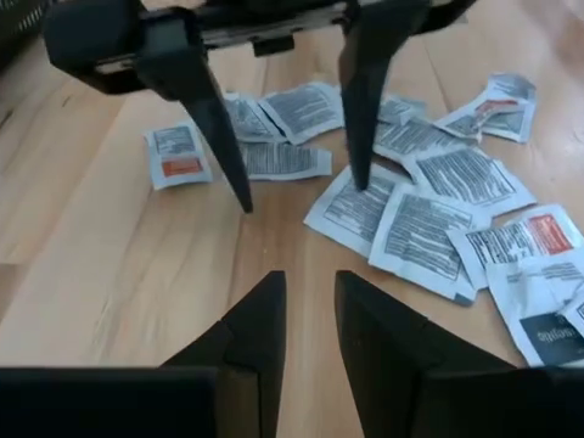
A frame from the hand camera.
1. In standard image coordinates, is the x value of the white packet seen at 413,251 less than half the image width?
No.
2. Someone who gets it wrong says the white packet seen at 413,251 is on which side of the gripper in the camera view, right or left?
Left.
